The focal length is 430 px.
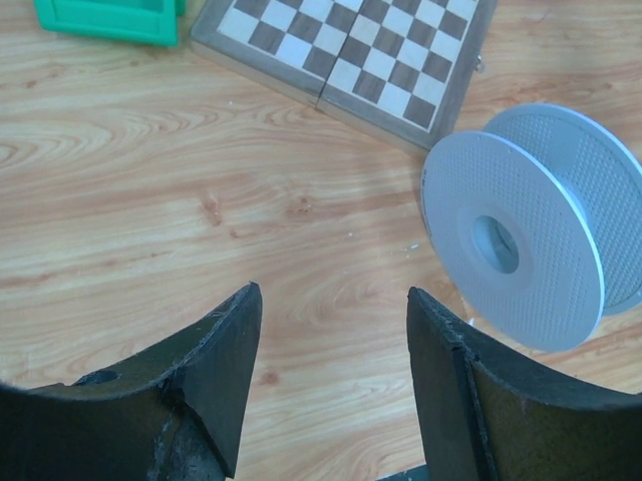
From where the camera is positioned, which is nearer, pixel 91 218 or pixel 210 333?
pixel 210 333

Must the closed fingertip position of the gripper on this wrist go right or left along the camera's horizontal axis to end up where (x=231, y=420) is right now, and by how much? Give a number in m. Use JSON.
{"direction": "left", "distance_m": 0.026}

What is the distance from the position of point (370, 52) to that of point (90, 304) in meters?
0.374

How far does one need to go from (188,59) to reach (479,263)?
0.358 m

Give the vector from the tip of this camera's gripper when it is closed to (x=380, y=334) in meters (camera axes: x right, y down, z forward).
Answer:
(0.056, 0.075, 0.282)

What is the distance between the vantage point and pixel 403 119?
1.496ft

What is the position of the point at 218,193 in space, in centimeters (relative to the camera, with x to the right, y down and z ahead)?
(-10.1, -4.6, 43.3)

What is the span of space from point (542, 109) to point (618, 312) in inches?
7.01

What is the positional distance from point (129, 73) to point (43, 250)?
0.629 ft

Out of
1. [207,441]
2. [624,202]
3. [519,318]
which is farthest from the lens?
[519,318]

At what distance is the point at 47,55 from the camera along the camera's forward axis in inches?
17.03

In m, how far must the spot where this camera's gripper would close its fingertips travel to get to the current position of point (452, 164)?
0.252

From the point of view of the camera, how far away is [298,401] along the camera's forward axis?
40.6 centimetres

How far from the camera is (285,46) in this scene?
45.0cm

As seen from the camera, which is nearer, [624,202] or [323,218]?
[624,202]

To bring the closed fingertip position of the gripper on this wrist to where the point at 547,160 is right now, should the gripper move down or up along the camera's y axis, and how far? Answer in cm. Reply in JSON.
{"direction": "up", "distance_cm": 8.4}

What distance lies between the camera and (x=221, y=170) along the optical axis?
1.438ft

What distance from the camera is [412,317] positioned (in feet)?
0.437

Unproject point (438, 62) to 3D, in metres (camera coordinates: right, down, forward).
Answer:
(0.131, -0.198, 0.478)

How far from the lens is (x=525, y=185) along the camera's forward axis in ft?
0.972

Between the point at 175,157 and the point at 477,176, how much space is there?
0.938ft

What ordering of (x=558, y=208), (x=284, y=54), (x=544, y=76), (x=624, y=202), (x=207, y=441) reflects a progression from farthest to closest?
(x=544, y=76) > (x=284, y=54) > (x=624, y=202) > (x=558, y=208) > (x=207, y=441)

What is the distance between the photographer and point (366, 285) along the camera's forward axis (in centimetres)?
43.9

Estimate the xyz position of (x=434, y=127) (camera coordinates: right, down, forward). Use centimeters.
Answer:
(12.2, -12.1, 46.1)

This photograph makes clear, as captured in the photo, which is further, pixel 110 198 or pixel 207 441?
pixel 110 198

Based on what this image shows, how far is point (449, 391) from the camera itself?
3.63 inches

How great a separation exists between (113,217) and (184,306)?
0.106 meters
